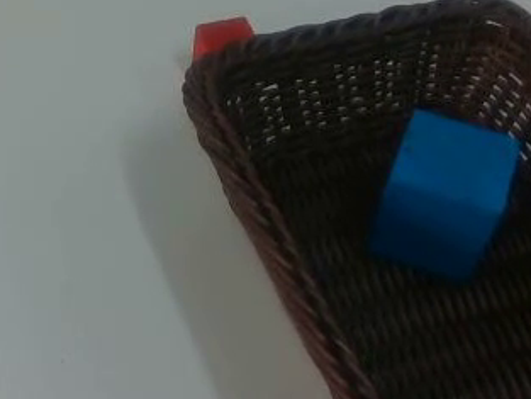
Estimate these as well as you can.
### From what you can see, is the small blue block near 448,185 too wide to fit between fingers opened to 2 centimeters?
yes

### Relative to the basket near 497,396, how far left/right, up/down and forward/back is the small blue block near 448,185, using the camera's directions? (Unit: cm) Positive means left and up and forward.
2.0, 9.1, 0.3

